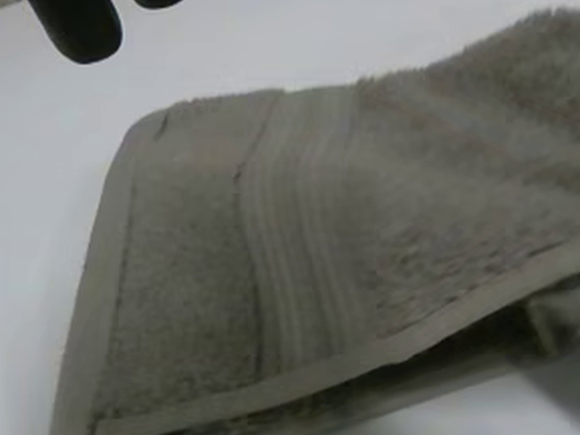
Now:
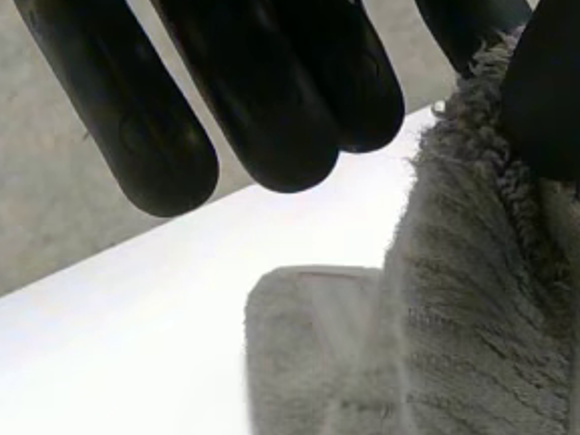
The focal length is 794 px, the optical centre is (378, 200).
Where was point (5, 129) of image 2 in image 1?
out of view
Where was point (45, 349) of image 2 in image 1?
out of view
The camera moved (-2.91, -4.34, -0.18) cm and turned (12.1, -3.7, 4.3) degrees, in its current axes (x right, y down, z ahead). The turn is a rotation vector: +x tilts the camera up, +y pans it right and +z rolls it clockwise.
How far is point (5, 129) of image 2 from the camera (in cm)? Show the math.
In image 1: out of view, so can't triangulate
Depth: about 64.5 cm
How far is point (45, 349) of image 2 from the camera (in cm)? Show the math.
In image 1: out of view, so can't triangulate
Depth: about 53.3 cm
